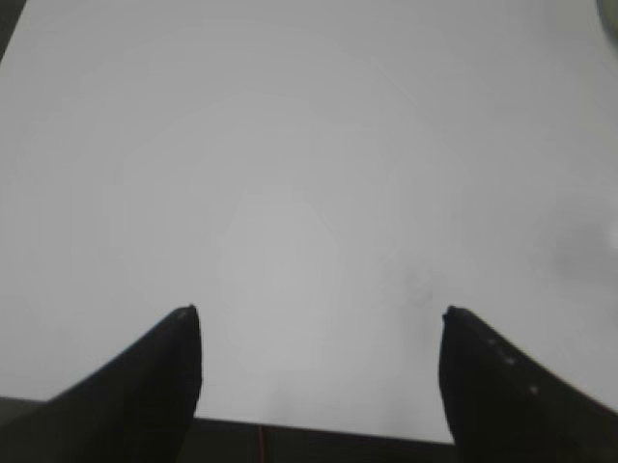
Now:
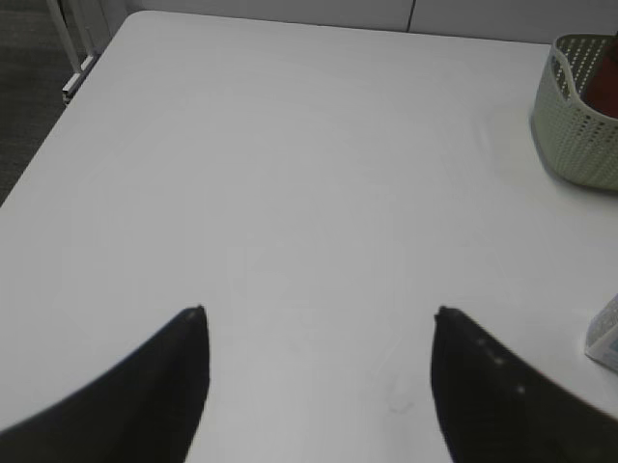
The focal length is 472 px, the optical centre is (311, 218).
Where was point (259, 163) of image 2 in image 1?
[270, 27]
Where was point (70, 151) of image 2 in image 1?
[57, 19]
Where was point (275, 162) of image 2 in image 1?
[289, 25]
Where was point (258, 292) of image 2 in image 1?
[274, 182]
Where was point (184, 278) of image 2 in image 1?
[195, 167]
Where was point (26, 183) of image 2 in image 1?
[14, 60]
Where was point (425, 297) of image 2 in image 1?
[456, 184]
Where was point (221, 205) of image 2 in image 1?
[229, 82]
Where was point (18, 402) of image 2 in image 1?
[41, 297]
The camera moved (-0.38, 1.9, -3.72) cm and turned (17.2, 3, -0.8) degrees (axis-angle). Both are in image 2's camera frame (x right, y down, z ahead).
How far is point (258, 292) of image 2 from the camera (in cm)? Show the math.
Same point in image 1: (274, 182)
Lens distortion: small
Without the rotation = (274, 182) rotated by (-17.2, -3, 0.8) degrees = (247, 325)
Parallax in y = 325 - 292 = 33 px
Pixels from centre = 325 - 218 = 107 px
Depth = (focal length * move down - pixels from centre * move ahead) / parallax = (472 * 1.9 - 107 * (-3.72)) / 33 = (896.8 - (-398.04)) / 33 = 1294.84 / 33 = 39.2 cm
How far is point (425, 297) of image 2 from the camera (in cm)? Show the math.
Same point in image 1: (456, 184)
Lens distortion: small
Without the rotation = (456, 184) rotated by (-17.2, -3, 0.8) degrees = (432, 329)
Parallax in y = 329 - 297 = 32 px
Pixels from centre = 329 - 218 = 111 px
Depth = (focal length * move down - pixels from centre * move ahead) / parallax = (472 * 1.9 - 111 * (-3.72)) / 32 = (896.8 - (-412.92)) / 32 = 1309.72 / 32 = 40.9 cm
